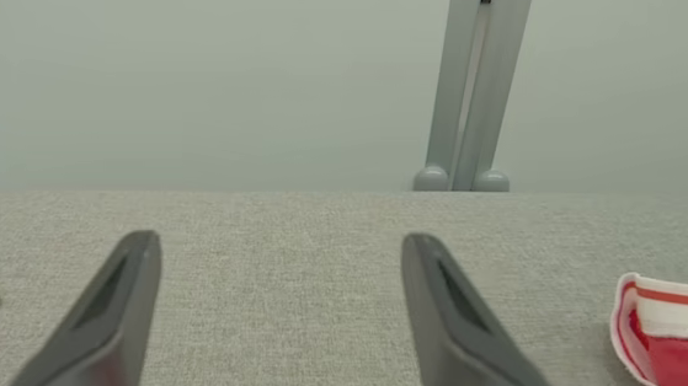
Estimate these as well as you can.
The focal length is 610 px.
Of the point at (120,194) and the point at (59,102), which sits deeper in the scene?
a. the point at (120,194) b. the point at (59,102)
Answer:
b. the point at (59,102)
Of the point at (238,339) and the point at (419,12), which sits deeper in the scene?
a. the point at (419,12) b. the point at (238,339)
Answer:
a. the point at (419,12)
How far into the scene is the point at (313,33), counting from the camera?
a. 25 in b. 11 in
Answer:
a. 25 in
